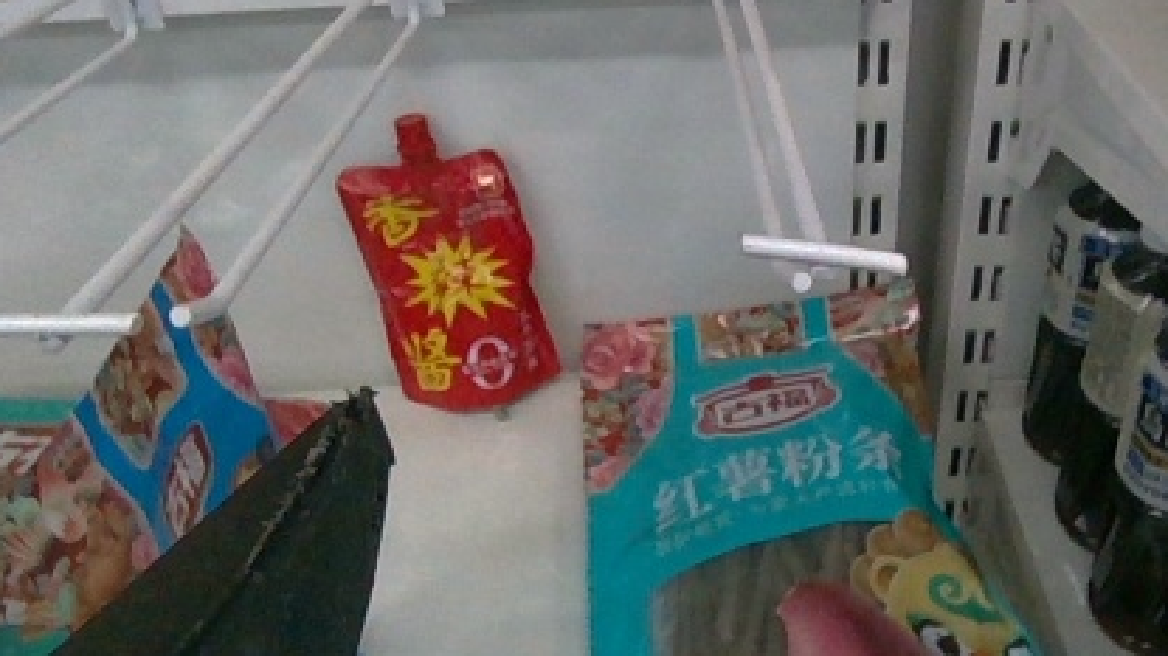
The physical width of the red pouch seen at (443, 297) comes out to 92 mm.
